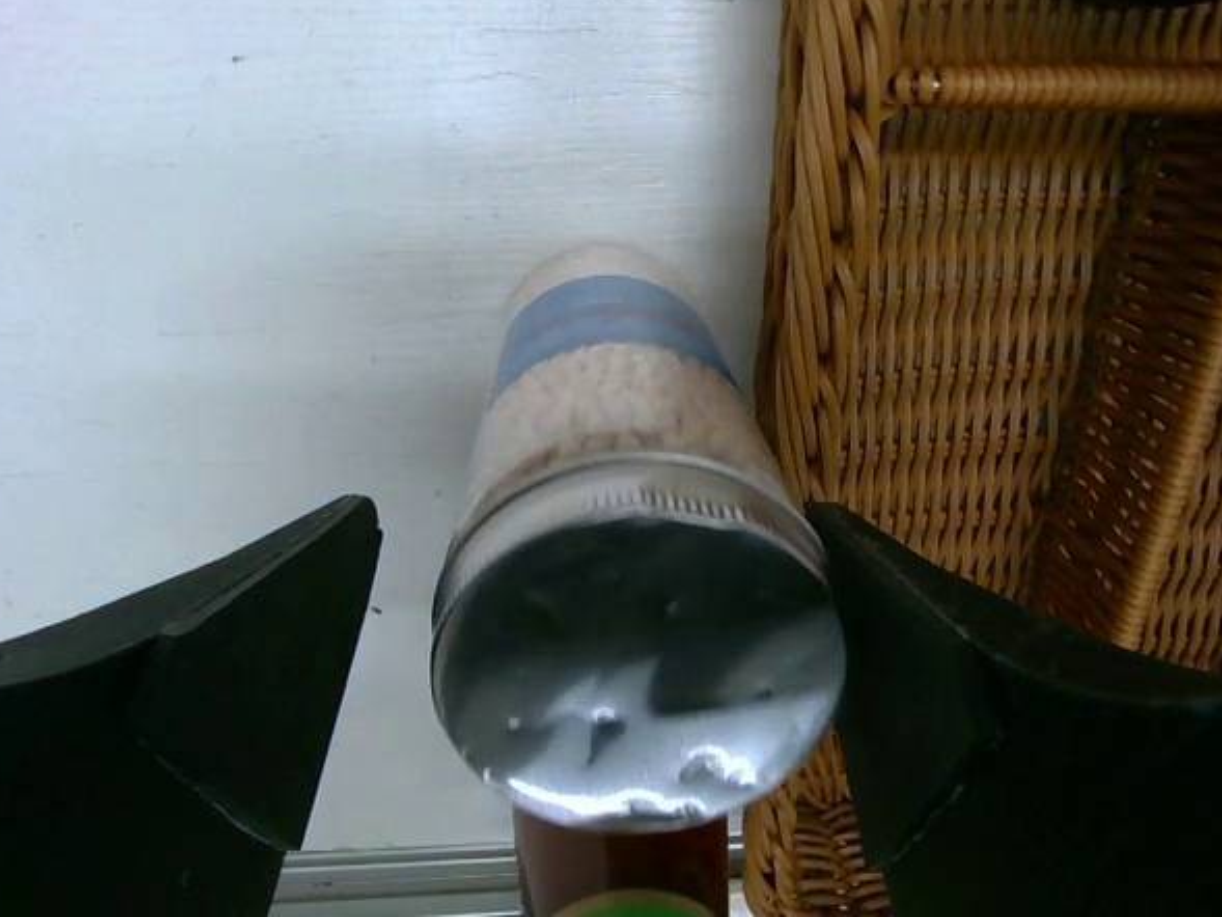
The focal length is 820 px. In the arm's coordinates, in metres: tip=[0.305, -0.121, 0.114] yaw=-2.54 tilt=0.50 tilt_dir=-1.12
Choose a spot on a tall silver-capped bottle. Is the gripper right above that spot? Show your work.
Tall silver-capped bottle: pixel (631, 635)
Going straight down, the gripper lands at: (585, 518)
Error right in the picture ≈ 0.004 m
Error up in the picture ≈ 0.008 m (as if seen from straight overhead; perspective puts the point's pixel below the landing spot)
Picture right, in the arm's axes = (cos(yaw), sin(yaw)) = (cos(-2.54), sin(-2.54)) = (-0.824, -0.566)
Picture up, in the arm's axes = (-sin(yaw), cos(yaw)) = (0.566, -0.824)
Move = error right * picture right + error up * picture up = 0.004 * (-0.824, -0.566) + 0.008 * (0.566, -0.824) = (0.001, -0.009) m
New position = tip + move = (0.305, -0.121) + (0.001, -0.009) = (0.306, -0.130) m
Distance to move = sqrt(0.001^2 + (-0.009)^2) = 0.009 m
Lined up (within 0.02 m)? 0.009 < 0.02, so yes
